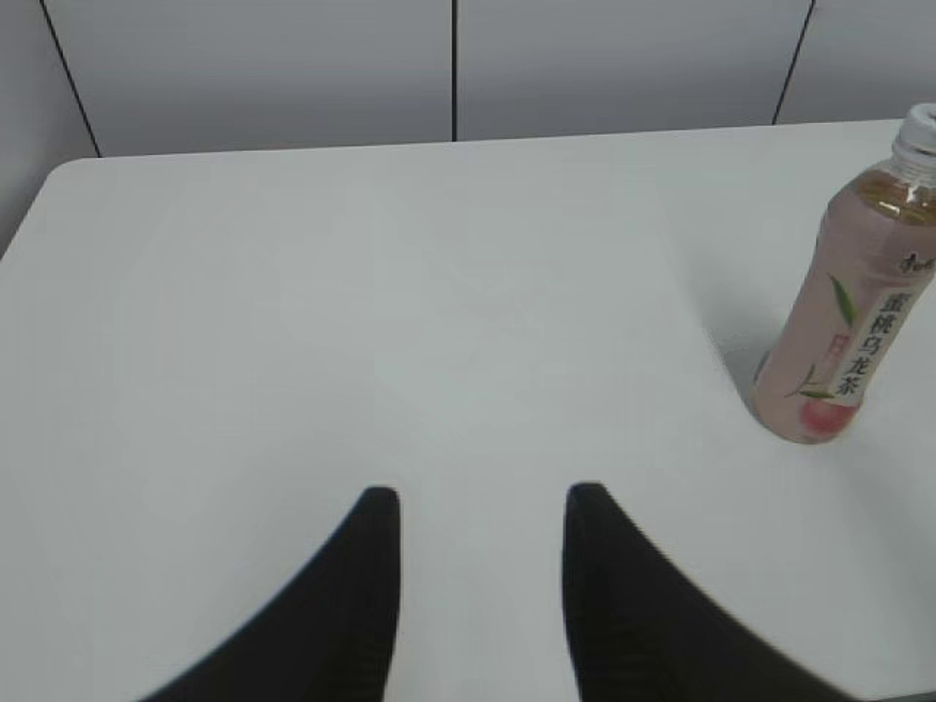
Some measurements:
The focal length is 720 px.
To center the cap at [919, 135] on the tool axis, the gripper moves 0.212 m to the right and 0.037 m up.
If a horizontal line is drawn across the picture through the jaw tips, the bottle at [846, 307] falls above it.
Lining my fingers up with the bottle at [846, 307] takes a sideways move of 0.202 m to the right.
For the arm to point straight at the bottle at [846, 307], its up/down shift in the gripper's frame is 0.057 m down.
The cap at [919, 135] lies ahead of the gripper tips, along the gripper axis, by 0.259 m.
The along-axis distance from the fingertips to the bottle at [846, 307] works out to 0.276 m.
